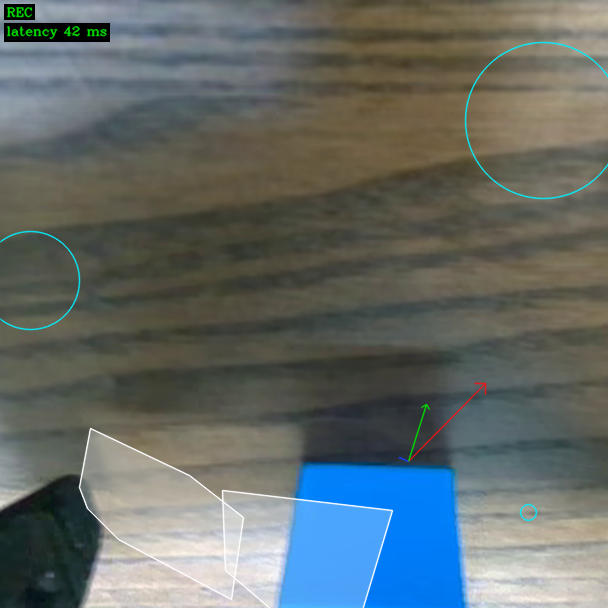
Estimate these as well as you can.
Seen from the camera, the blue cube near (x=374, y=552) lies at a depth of 8.5 cm.
